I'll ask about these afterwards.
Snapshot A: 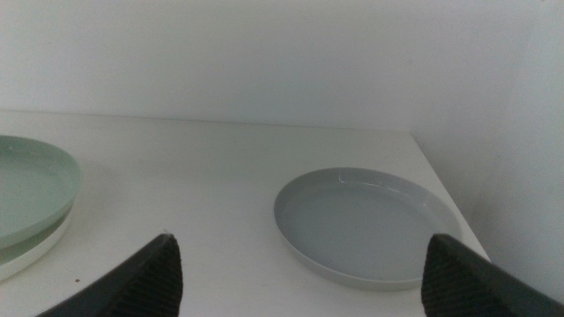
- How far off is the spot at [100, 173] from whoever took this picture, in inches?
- 18.4 in
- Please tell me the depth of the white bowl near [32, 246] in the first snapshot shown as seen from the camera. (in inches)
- 13.9 in
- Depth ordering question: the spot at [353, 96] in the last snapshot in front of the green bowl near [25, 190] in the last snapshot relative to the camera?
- no
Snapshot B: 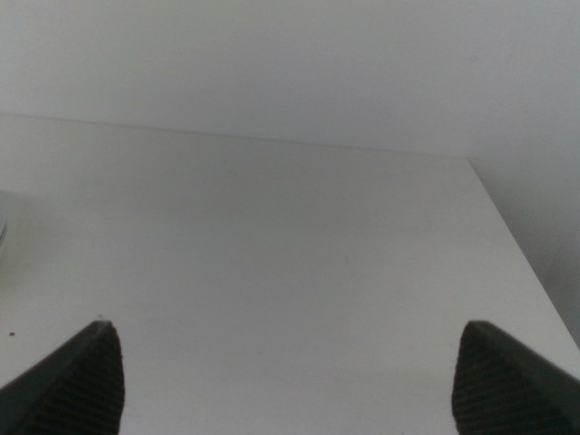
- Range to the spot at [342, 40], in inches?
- 22.4 in
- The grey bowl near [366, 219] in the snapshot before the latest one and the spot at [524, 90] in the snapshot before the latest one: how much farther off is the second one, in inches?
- 6.0 in
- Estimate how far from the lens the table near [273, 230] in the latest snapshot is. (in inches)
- 18.2 in
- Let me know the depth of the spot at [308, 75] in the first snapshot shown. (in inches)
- 23.5 in
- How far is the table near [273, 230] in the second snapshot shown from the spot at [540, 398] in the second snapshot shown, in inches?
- 14.8 in
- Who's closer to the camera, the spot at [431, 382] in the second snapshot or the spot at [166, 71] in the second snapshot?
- the spot at [431, 382] in the second snapshot
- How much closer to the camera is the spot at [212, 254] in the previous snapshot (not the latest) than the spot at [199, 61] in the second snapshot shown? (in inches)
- 8.5 in
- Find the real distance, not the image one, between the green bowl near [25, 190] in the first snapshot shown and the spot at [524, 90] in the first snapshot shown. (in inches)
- 25.5 in
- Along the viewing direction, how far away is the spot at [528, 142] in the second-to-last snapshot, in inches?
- 21.8 in
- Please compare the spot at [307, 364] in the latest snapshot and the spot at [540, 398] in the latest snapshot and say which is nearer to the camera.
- the spot at [540, 398] in the latest snapshot
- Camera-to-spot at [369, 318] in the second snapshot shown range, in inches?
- 14.8 in
